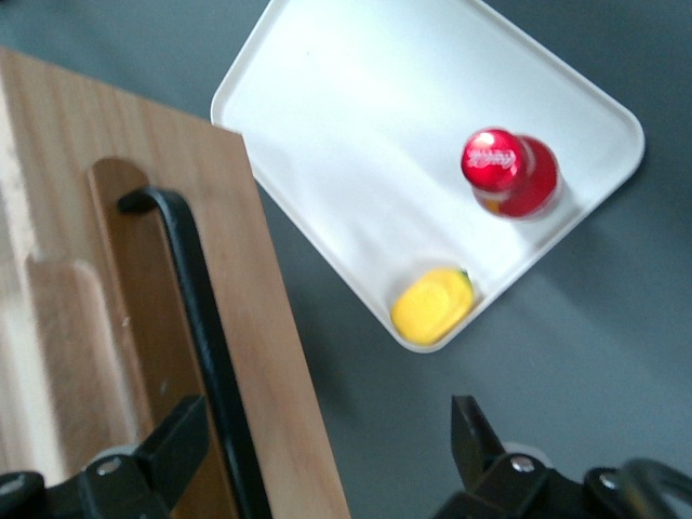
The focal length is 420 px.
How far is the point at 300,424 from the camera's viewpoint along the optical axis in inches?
8.51

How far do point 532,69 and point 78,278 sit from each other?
35.9cm

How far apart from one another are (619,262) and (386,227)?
0.657 feet

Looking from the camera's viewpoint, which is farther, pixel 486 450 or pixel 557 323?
pixel 557 323

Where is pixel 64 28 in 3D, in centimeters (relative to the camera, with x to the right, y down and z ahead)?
(-42.9, -34.7, 61.9)

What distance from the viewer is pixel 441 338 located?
38.7 cm

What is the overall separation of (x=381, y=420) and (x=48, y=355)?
0.350 metres

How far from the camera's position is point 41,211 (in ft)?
0.495

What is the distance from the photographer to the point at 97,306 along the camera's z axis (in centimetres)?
15.7

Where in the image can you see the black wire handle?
[201,324]

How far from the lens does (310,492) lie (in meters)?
0.205

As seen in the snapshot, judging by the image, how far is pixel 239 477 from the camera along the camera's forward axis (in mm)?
153

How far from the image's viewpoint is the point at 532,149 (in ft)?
0.793

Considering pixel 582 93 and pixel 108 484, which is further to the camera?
pixel 582 93

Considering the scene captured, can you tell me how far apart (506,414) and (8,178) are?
0.389m

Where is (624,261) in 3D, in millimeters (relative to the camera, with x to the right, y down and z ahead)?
(217, 1, 328)

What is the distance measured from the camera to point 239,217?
0.235 m

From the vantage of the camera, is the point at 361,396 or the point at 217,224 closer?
the point at 217,224
